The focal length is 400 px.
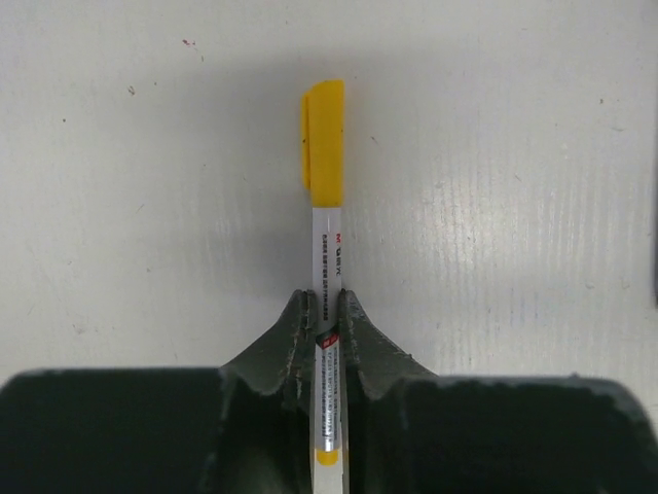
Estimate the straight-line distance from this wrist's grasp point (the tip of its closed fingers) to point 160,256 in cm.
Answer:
6.8

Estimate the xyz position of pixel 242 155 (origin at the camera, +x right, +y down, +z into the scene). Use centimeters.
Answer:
(-3.2, -3.5, 14.7)

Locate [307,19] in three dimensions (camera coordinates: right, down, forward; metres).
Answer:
(-0.007, -0.080, 0.137)

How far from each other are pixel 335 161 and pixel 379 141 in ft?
0.064

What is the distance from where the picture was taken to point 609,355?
14.6cm

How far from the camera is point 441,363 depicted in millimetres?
152

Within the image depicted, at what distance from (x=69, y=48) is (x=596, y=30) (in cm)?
18.3

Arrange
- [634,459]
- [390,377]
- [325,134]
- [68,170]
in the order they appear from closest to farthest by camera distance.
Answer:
[634,459]
[390,377]
[325,134]
[68,170]

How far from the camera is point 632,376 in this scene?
0.480 ft

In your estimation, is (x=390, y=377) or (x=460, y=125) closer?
(x=390, y=377)

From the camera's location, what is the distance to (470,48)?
5.28 inches

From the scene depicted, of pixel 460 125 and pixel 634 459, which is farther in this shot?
pixel 460 125

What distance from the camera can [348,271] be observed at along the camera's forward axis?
0.150 metres

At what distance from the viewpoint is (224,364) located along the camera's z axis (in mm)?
80

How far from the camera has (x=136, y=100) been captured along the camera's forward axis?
14.7 cm

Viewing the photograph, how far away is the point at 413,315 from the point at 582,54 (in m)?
0.105

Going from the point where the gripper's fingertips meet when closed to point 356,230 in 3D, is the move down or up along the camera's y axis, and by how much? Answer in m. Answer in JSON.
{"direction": "up", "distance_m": 0.026}

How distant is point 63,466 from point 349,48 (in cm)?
14.0

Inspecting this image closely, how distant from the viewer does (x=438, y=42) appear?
0.135m

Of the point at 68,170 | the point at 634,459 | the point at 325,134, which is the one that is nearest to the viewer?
the point at 634,459

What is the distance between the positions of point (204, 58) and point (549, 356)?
166 millimetres

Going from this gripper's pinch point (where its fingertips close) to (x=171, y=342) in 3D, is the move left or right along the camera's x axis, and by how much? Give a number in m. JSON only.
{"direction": "left", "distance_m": 0.064}

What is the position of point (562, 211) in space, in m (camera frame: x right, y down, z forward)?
(0.081, -0.014, 0.140)

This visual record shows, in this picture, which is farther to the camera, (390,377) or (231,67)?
(231,67)

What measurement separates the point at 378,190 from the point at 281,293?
5.3cm

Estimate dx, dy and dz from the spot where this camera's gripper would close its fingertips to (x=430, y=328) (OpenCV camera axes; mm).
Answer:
(38, 11, 1)

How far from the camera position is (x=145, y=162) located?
5.93 inches
